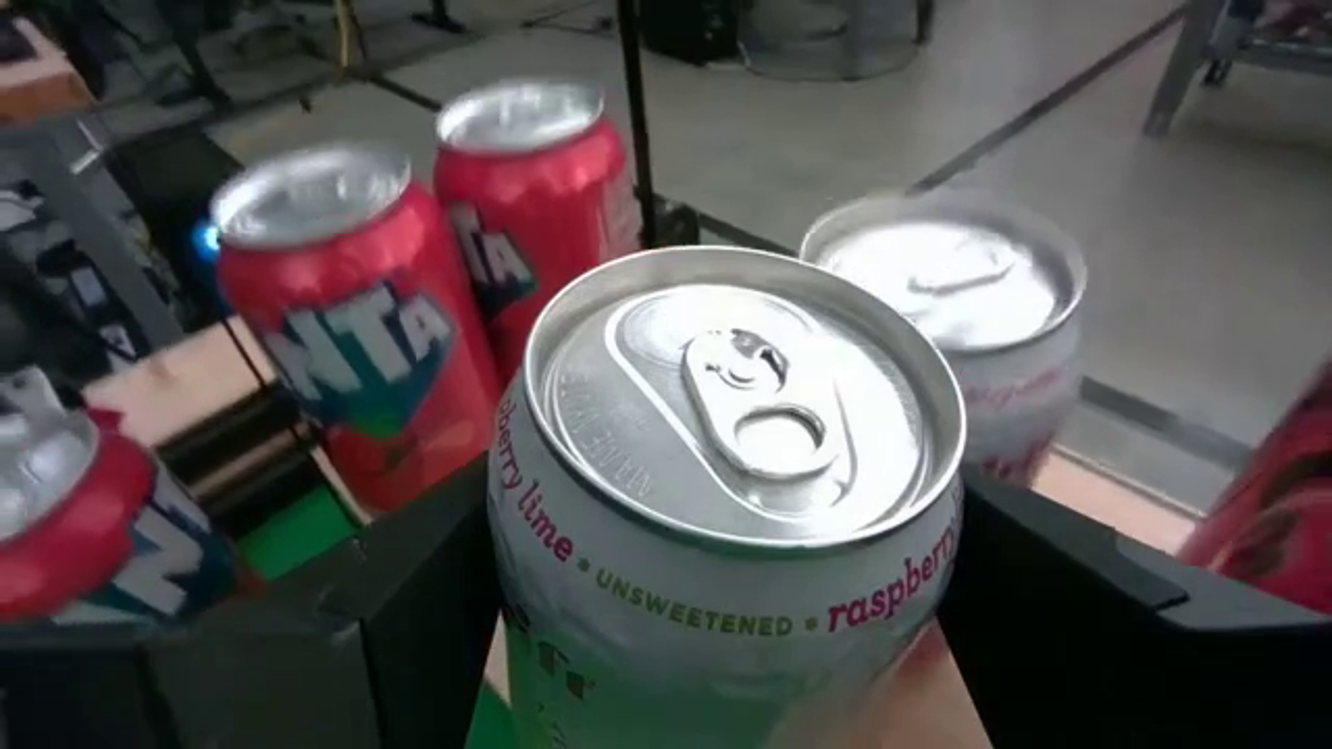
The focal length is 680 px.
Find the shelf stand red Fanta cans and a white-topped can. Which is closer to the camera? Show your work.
Shelf stand red Fanta cans: pixel (342, 313), depth ~ 17.6 cm
White-topped can: pixel (962, 313), depth ~ 12.6 cm
Comparison: 12.6 < 17.6
Closer to the camera: white-topped can
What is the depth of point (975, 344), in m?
0.120
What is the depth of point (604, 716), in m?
0.081
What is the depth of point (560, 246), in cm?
21.4
